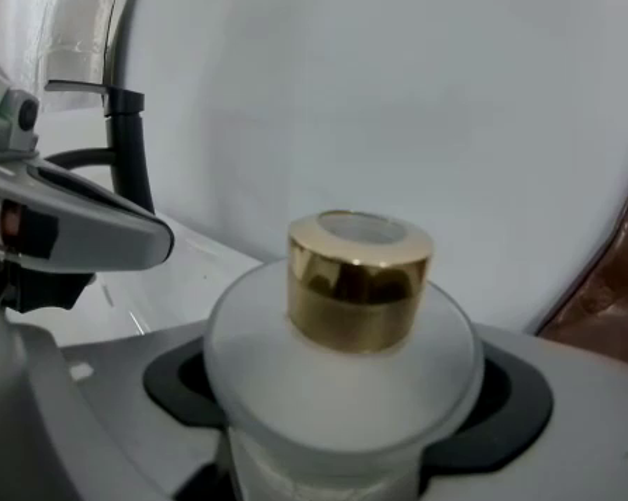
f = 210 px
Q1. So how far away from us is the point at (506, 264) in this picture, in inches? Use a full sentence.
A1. The distance between the camera and the point at (506, 264) comes out to 3.8 inches.

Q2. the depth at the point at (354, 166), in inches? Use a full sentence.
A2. The distance between the camera and the point at (354, 166) comes out to 5.1 inches.

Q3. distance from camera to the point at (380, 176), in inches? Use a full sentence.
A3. The camera is separated from the point at (380, 176) by 4.9 inches.

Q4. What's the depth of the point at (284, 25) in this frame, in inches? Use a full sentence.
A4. Looking through the camera, the point at (284, 25) is about 4.5 inches away.

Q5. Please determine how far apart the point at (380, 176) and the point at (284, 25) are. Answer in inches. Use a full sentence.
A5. The vector from the point at (380, 176) to the point at (284, 25) has a length of 5.9 inches.

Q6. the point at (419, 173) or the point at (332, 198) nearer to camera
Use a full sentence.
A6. Between the point at (419, 173) and the point at (332, 198), the one more in the foreground is the point at (419, 173).

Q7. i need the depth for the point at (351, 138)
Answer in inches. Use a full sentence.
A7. From where the picture was taken, the point at (351, 138) is about 4.9 inches away.

